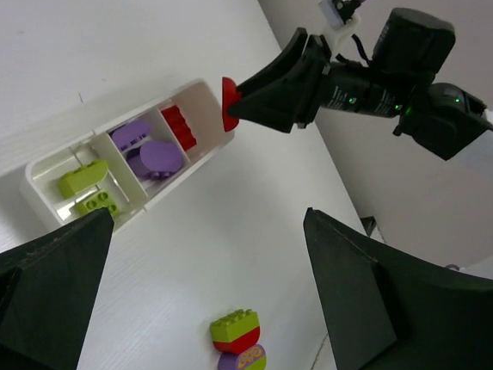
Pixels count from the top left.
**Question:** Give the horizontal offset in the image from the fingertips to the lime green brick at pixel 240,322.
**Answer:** Right 32 millimeters.

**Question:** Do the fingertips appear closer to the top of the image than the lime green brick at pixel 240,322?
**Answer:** Yes.

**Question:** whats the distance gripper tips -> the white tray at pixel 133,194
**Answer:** Approximately 259 millimeters.

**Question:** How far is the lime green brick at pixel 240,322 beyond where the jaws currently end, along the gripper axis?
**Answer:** Approximately 55 millimeters.

